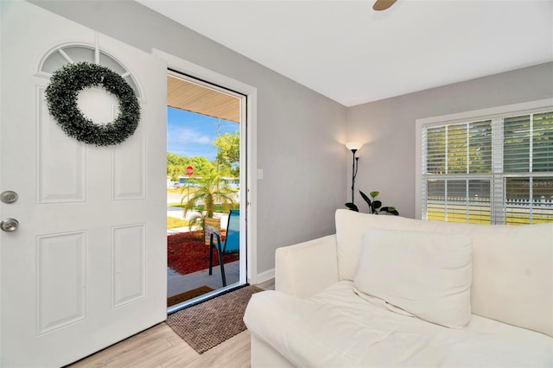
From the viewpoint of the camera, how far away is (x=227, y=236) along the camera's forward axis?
2.96 meters

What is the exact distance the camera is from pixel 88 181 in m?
1.50

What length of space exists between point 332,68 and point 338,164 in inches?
63.0

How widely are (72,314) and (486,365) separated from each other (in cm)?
203

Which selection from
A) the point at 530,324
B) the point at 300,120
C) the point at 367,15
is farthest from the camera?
the point at 300,120

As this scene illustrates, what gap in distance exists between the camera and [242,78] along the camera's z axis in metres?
2.50

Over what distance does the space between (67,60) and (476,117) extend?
411 cm

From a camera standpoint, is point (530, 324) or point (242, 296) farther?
point (242, 296)

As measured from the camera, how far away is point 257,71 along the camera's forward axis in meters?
2.66

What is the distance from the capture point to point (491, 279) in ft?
3.73

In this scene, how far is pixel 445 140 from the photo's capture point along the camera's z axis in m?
3.29

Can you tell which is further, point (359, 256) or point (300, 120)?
point (300, 120)

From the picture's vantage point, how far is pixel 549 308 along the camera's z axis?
1001 millimetres

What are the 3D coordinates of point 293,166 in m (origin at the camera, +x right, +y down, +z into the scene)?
(0.22, -0.23, 3.13)

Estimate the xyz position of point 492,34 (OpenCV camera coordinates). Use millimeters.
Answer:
(1958, -1349, 2168)

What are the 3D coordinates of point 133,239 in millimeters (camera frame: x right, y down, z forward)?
(-1008, 393, 1688)

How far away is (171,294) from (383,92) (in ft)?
12.4

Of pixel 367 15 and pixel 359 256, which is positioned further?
pixel 367 15

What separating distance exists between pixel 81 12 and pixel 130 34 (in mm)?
277

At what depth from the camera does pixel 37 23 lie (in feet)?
4.33

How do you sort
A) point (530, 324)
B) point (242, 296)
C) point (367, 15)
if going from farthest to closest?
point (242, 296) → point (367, 15) → point (530, 324)

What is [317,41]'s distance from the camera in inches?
90.0

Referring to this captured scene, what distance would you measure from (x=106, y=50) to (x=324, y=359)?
2.06 m
